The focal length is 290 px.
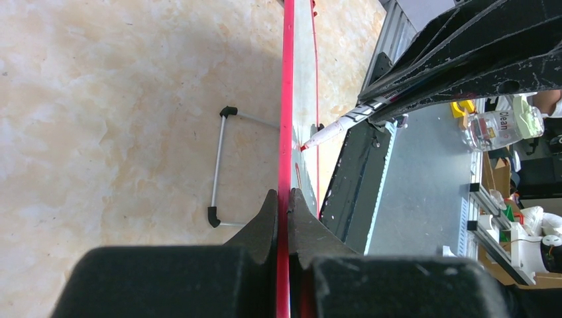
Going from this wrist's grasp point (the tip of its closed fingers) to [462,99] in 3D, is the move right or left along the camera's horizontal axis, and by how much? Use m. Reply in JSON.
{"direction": "right", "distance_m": 0.103}

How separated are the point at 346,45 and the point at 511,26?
1.599 ft

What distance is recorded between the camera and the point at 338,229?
0.478 metres

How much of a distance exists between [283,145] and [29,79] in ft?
0.888

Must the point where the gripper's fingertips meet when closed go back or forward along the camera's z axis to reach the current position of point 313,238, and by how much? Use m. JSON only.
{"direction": "back", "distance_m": 0.065}

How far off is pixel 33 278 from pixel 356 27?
0.663m

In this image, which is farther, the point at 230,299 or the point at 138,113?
the point at 138,113

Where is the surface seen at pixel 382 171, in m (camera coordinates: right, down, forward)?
(0.197, 0.025, 0.585)

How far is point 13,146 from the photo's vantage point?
0.812ft

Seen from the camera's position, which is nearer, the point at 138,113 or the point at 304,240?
the point at 304,240

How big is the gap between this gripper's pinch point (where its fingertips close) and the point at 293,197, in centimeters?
2.2

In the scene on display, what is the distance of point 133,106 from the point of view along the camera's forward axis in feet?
1.029

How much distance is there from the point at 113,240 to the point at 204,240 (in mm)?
94

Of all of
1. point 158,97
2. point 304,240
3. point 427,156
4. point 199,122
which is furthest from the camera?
point 427,156

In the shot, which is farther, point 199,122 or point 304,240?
point 199,122

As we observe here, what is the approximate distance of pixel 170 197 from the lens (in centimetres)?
32.1

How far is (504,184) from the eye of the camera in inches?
41.75

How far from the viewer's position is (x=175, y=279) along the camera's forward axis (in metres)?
0.031

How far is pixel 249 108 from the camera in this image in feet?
1.341

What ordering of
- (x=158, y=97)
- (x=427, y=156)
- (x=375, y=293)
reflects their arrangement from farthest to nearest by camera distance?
(x=427, y=156), (x=158, y=97), (x=375, y=293)

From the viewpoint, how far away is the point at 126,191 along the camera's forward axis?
0.295 meters

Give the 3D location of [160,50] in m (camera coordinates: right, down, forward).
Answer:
(-0.152, -0.132, 0.343)

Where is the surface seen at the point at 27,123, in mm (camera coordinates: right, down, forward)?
(-234, -32, 256)

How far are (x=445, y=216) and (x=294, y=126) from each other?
70.1 cm

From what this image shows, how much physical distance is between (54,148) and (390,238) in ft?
1.781

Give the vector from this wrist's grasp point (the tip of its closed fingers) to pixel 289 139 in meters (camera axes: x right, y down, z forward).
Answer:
(0.002, -0.030, 0.001)

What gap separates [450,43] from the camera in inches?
6.06
